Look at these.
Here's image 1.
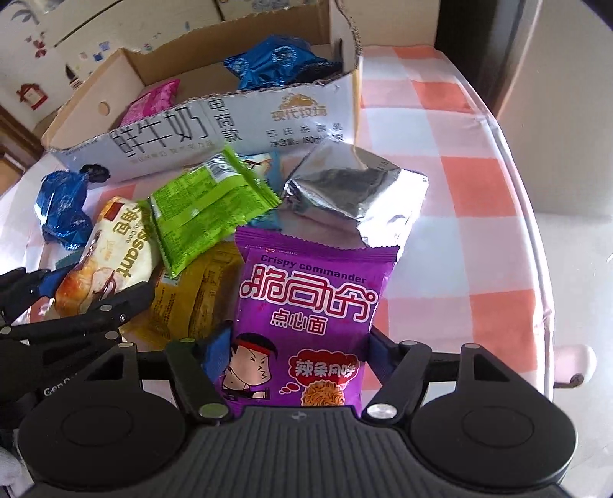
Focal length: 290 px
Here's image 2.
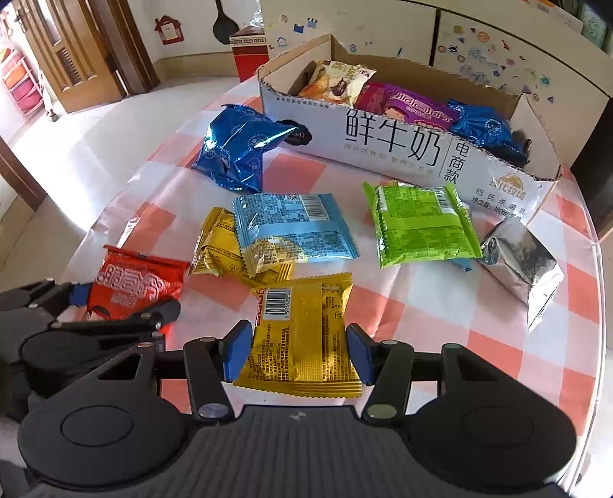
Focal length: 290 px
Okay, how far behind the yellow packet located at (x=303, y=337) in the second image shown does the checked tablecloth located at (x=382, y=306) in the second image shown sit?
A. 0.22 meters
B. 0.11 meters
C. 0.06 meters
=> C
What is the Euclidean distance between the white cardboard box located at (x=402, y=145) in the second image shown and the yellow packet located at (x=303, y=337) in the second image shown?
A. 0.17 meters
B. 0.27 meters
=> A
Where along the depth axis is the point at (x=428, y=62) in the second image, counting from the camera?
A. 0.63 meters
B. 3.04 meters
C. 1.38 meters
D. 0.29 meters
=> D
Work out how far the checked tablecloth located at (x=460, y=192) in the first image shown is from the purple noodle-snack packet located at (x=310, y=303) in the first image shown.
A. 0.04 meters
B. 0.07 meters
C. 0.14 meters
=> C
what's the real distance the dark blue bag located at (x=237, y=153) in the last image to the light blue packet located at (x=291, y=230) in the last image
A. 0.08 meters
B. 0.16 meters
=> A
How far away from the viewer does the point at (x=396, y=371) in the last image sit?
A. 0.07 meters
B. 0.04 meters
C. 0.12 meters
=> A
